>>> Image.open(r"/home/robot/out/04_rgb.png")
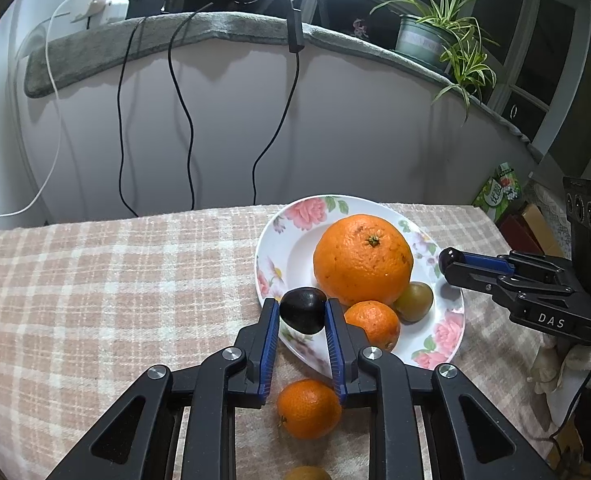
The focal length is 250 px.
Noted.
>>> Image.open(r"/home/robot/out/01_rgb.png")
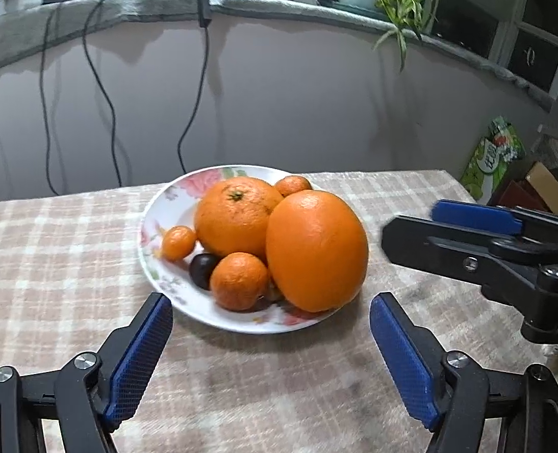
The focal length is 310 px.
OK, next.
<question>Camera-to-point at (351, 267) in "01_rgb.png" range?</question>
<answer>7.0 in</answer>
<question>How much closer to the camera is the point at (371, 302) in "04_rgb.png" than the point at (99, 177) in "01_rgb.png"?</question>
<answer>12.7 in</answer>
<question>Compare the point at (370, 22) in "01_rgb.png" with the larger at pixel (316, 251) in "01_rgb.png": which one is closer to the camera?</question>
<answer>the larger at pixel (316, 251) in "01_rgb.png"</answer>
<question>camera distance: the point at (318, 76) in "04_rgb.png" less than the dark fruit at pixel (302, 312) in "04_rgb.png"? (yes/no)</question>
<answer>no</answer>
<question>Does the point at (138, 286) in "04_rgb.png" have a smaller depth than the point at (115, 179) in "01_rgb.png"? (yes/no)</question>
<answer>yes</answer>
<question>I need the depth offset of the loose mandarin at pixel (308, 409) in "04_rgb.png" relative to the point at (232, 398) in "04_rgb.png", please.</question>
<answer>1.5 in</answer>
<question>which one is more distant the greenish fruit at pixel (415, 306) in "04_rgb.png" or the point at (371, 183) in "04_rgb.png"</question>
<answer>the point at (371, 183) in "04_rgb.png"</answer>
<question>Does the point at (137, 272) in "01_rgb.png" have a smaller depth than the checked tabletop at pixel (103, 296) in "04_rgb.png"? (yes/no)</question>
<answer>no</answer>
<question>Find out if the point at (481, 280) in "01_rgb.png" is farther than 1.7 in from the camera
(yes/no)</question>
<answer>yes</answer>
